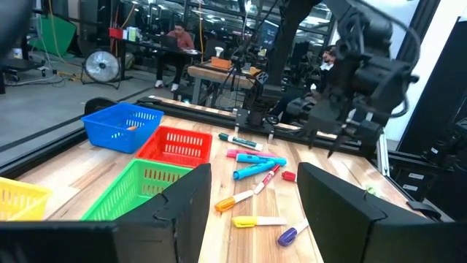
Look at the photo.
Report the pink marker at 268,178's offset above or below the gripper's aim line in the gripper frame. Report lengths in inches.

down 7.7 in

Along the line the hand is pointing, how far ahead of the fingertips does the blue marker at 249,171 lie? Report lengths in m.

0.331 m

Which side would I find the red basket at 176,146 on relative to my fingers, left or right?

left

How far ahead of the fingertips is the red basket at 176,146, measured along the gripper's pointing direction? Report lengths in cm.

37.3 cm

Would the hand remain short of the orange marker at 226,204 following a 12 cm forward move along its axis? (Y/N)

Y

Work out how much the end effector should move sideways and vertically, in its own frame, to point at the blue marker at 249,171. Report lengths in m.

right 0.017 m, down 0.180 m

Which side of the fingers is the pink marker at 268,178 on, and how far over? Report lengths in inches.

right 2.2 in

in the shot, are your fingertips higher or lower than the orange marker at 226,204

higher

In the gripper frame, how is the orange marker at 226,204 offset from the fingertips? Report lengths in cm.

left 2.5 cm, down 18.0 cm, forward 22.1 cm

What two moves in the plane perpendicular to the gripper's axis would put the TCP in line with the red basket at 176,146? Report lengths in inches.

left 5.4 in, down 5.7 in

